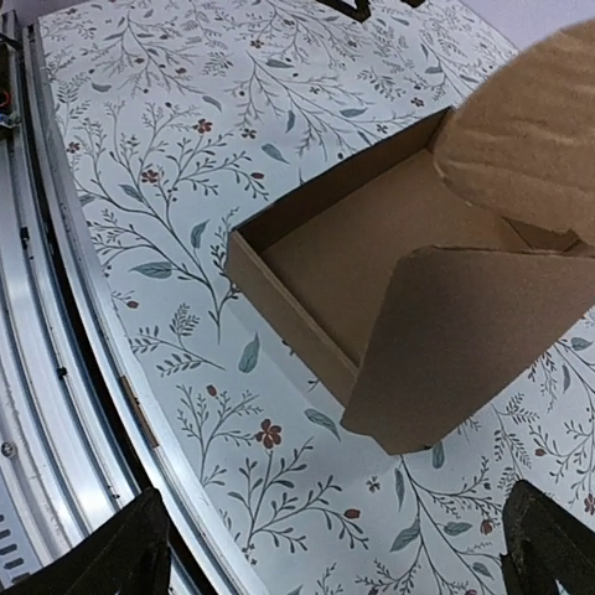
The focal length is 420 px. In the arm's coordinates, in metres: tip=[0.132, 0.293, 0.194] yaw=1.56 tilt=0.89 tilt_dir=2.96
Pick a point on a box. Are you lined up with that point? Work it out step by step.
Box: pixel (420, 272)
Spot straight below the gripper: (278, 494)
Gap right in the picture: about 0.016 m
Gap up in the picture: about 0.054 m
Picture right, in the arm's axes = (cos(yaw), sin(yaw)) = (cos(1.56), sin(1.56)) = (0.011, 1.000)
Picture up, in the arm's axes = (-sin(yaw), cos(yaw)) = (-1.000, 0.011)
Move = gap right * picture right + gap up * picture up = 0.016 * (0.011, 1.000) + 0.054 * (-1.000, 0.011) = (-0.054, 0.017) m
Target = tip + move = (0.132, 0.293) + (-0.054, 0.017) = (0.078, 0.310) m
Distance to move = sqrt((-0.054)^2 + 0.017^2) = 0.057 m
Lined up (within 0.02 m)? 0.057 >= 0.02, so no
